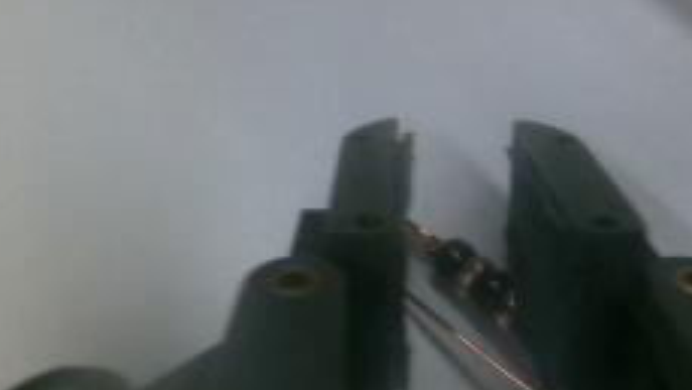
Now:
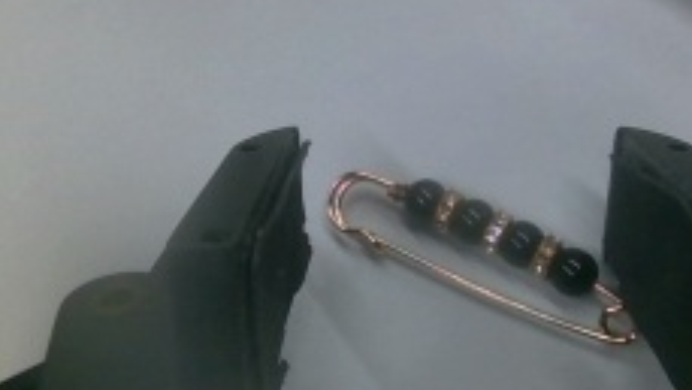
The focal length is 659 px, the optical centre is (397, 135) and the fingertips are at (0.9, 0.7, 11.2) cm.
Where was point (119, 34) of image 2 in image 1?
[137, 42]
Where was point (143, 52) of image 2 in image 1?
[160, 62]
